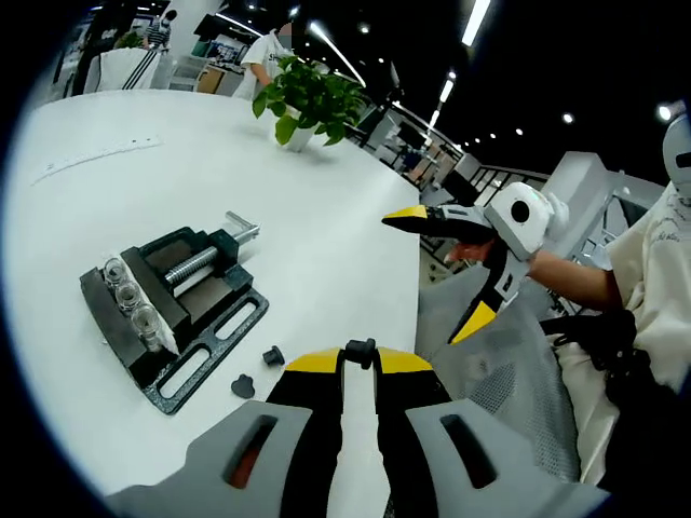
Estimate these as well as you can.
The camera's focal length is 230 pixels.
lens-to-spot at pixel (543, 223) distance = 16.7 centimetres.
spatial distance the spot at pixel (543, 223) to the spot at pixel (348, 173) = 74.8 centimetres.
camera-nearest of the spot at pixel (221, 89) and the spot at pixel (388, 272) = The spot at pixel (388, 272).
